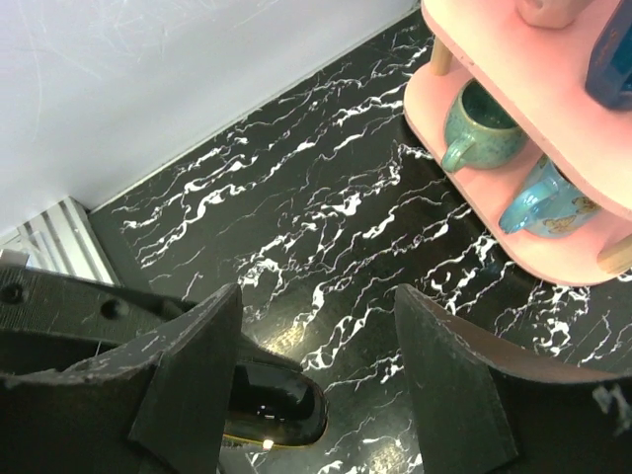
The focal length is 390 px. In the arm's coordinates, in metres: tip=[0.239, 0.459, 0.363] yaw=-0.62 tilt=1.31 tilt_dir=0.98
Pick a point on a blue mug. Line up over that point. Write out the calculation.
Blue mug: pixel (543, 202)
Spot straight below the gripper: (352, 380)
Offset right in the picture: about 0.215 m
Offset up in the picture: about 0.164 m
Picture right, in the arm's axes = (cos(yaw), sin(yaw)) = (cos(-0.62), sin(-0.62)) = (0.814, -0.581)
Picture up, in the arm's axes = (-sin(yaw), cos(yaw)) = (0.581, 0.814)
Move = offset right * picture right + offset up * picture up = 0.215 * (0.814, -0.581) + 0.164 * (0.581, 0.814) = (0.270, 0.009) m
New position = tip + move = (0.239, 0.459) + (0.270, 0.009) = (0.509, 0.468) m
Length of the move = sqrt(0.270^2 + 0.009^2) = 0.270 m
Lined up already (within 0.02 m)? 0.270 >= 0.02, so no
